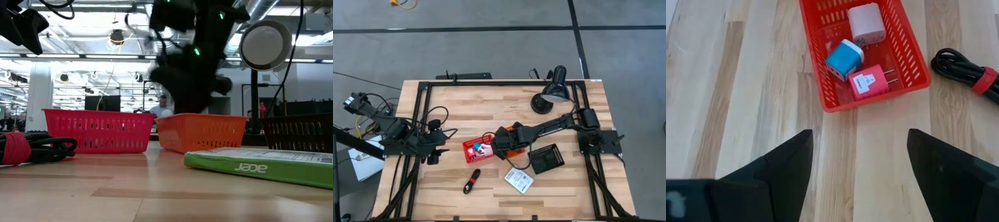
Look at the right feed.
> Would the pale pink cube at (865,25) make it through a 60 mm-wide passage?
yes
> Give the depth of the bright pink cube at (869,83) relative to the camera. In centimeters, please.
The depth is 25.8 cm.
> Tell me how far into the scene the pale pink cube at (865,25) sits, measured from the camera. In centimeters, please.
About 28.6 cm from the camera.
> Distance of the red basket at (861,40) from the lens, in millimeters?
287 mm.
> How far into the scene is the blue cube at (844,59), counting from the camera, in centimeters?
About 27.2 cm.
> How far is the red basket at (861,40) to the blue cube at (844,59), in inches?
1.5 in or so.
